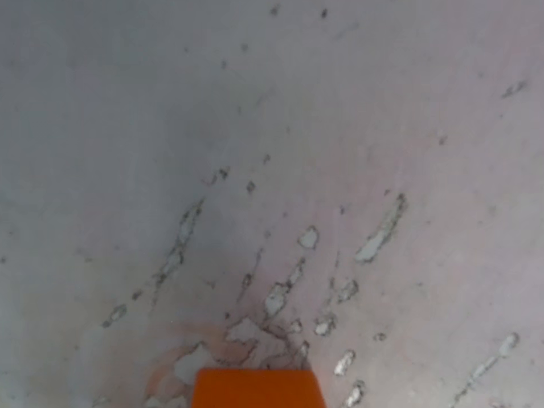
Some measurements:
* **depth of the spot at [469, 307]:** 9.1 cm.
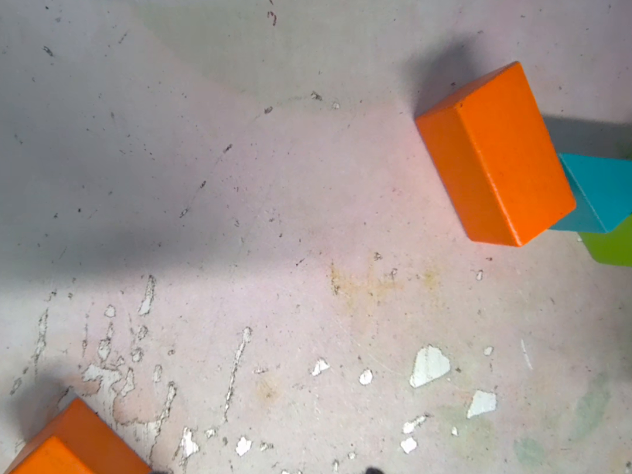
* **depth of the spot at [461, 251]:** 19.3 cm.
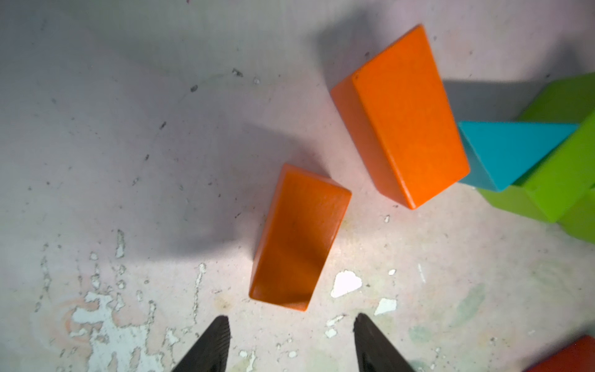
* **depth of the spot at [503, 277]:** 14.4 cm.
